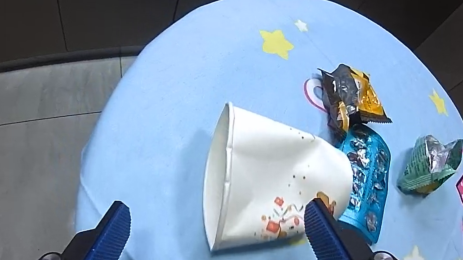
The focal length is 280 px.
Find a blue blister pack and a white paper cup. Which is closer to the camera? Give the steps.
Blue blister pack: pixel (367, 152), depth ≈ 21.6 cm
White paper cup: pixel (265, 169), depth ≈ 14.9 cm
Depths: 14.9 < 21.6
Closer to the camera: white paper cup
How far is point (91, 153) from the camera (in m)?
0.165
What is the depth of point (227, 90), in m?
0.216
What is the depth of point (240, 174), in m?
0.142
